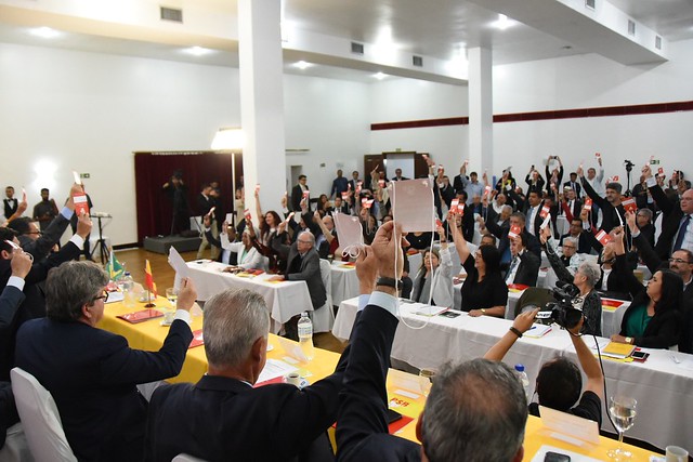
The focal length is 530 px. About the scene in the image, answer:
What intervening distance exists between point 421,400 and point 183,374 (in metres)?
1.52

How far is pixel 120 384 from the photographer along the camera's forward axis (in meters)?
2.21

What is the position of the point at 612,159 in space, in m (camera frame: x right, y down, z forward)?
(6.56, -1.76, 13.12)

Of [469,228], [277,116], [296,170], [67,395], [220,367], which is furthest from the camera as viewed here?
[296,170]

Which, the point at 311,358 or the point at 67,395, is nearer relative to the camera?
the point at 67,395

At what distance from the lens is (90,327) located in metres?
2.22

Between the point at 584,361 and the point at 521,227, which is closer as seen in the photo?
the point at 584,361

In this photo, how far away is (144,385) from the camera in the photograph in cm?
354

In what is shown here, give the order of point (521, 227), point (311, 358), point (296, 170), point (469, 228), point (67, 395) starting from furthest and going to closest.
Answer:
1. point (296, 170)
2. point (469, 228)
3. point (521, 227)
4. point (311, 358)
5. point (67, 395)

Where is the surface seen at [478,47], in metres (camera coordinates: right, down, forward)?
(2.84, -3.98, 11.48)

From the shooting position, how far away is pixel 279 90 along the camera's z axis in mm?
7312

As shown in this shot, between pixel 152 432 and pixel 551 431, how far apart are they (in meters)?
1.53

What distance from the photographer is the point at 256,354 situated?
1.56 m

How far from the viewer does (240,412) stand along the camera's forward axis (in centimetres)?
141

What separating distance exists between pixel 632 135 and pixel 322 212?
821 cm

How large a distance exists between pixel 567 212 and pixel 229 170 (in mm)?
8677

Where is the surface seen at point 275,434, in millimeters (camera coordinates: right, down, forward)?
(-186, 535, 1397)

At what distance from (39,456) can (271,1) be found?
631 centimetres

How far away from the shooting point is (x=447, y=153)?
1630cm

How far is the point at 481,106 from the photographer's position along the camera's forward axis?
38.2 feet

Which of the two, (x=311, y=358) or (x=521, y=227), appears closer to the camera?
(x=311, y=358)

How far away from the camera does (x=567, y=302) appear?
2160mm

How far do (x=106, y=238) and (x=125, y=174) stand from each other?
2.21 metres
